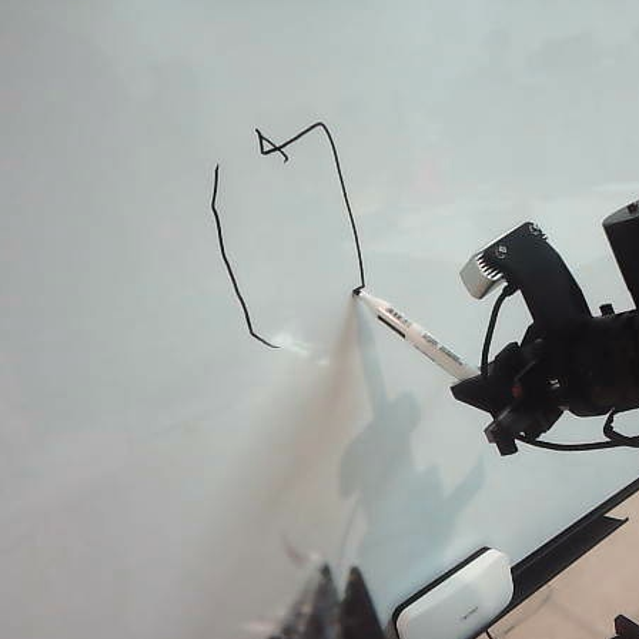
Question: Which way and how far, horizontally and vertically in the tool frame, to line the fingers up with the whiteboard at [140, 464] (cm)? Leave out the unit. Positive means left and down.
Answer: 17.2, 21.8

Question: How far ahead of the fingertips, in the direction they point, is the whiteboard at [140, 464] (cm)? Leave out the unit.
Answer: 28.1

